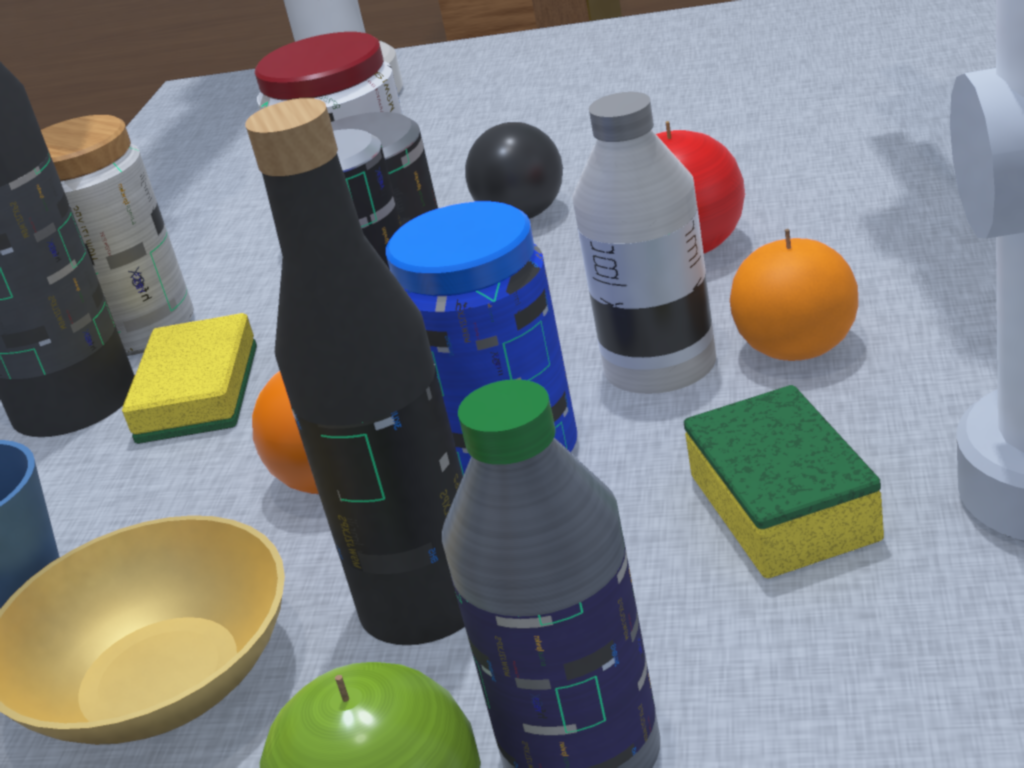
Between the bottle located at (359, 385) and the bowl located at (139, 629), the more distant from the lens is the bowl.
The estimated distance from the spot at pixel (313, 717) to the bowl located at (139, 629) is 19.4 centimetres.
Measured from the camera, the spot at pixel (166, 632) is 64.8 centimetres away.
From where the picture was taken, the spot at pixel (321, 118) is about 51.5 centimetres away.
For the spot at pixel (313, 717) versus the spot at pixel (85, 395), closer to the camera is the spot at pixel (313, 717).
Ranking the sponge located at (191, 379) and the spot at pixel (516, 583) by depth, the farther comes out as the sponge located at (191, 379).
